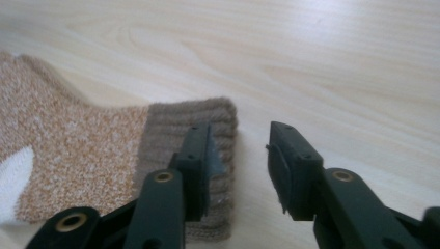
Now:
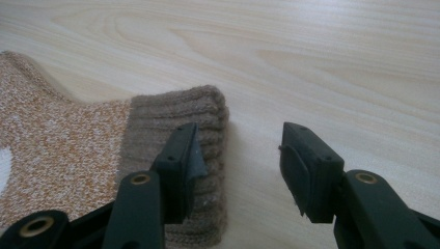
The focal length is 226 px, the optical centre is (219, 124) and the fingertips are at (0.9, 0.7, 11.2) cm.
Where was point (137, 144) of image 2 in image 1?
[155, 148]
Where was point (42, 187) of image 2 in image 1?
[62, 184]
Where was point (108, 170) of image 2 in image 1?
[126, 170]
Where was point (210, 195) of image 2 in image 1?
[223, 194]
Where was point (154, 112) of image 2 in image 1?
[171, 119]
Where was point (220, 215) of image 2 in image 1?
[232, 212]
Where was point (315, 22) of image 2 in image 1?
[315, 42]
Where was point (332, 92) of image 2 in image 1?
[329, 107]
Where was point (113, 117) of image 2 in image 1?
[131, 122]
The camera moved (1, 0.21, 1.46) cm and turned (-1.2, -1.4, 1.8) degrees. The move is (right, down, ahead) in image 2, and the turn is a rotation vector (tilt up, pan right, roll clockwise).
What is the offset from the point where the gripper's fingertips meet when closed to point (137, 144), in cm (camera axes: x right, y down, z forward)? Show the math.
Match in image 1: (155, 148)
Lens distortion: small
With the camera's turn undone = (155, 148) rotated by (1.2, 1.4, -1.8) degrees = (162, 145)
Parallax in x = 162 - 137 = 25 px
Pixels from centre = 162 - 219 = -57 px
Depth = (focal length * move right - pixels from centre * move ahead) / parallax = (226 * 1 - (-57) * 1.46) / 25 = (226 - (-83.22)) / 25 = 309.22 / 25 = 12.4 cm
Right of the camera = (x - centre x) * depth / focal length = (137 - 219) * 12.4 / 226 = -4.5 cm
Down from the camera = (y - centre y) * depth / focal length = (144 - 124) * 12.4 / 226 = 1.1 cm
Offset = (right, down, depth) - fingertips = (-4.5, 1.1, 12.4) - (0.9, 0.7, 11.2) = (-5.4, 0.4, 1.2) cm
If I closed now, would that point be between the fingertips? no
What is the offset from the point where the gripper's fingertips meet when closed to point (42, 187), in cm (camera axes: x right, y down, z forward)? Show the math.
Match in image 1: (62, 184)
Lens distortion: small
With the camera's turn undone = (62, 184) rotated by (1.2, 1.4, -1.8) degrees = (73, 183)
Parallax in x = 73 - 42 = 31 px
Pixels from centre = 73 - 219 = -146 px
Depth = (focal length * move right - pixels from centre * move ahead) / parallax = (226 * 1 - (-146) * 1.46) / 31 = (226 - (-213.16)) / 31 = 439.16 / 31 = 14.2 cm
Right of the camera ≈ -11.3 cm
Down from the camera ≈ 4.0 cm
Offset = (right, down, depth) - fingertips = (-11.3, 4.0, 14.2) - (0.9, 0.7, 11.2) = (-12.2, 3.3, 3.0) cm
If I closed now, would that point be between the fingertips? no
